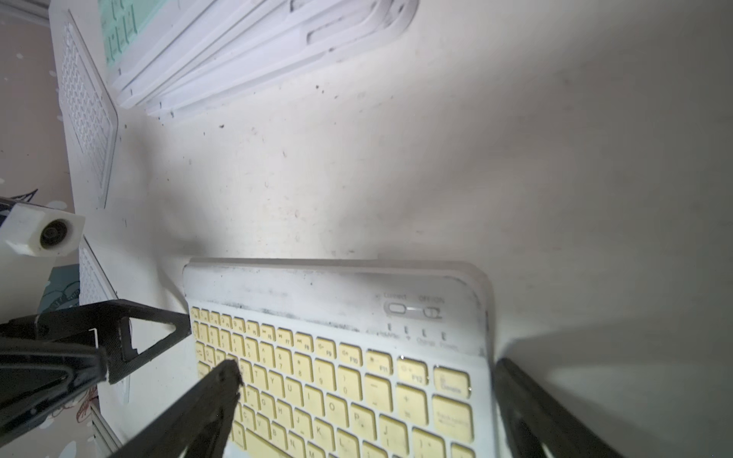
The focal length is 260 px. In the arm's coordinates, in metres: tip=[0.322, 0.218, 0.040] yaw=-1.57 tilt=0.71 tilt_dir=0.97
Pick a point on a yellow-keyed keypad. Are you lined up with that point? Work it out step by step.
Yellow-keyed keypad: at (332, 398)
Spot straight below the gripper: (394, 347)
Gap right in the image ≈ -0.036 m
Gap up in the image ≈ -0.037 m
Image right, in the arm's axes = (cos(yaw), sin(yaw)) = (cos(-1.57), sin(-1.57)) = (0.001, -1.000)
Image up, in the arm's axes = (-sin(yaw), cos(yaw)) = (1.000, 0.001)
Move = gap right · image right + gap up · image up = -0.036 · (0.001, -1.000) + (-0.037) · (1.000, 0.001) = (-0.037, 0.036) m
Target = tip + move = (0.322, 0.218) + (-0.037, 0.036) = (0.285, 0.254) m
Length of the move = √((-0.037)² + 0.036²) = 0.052 m
Lined up (within 0.02 m)? 0.052 ≥ 0.02, so no
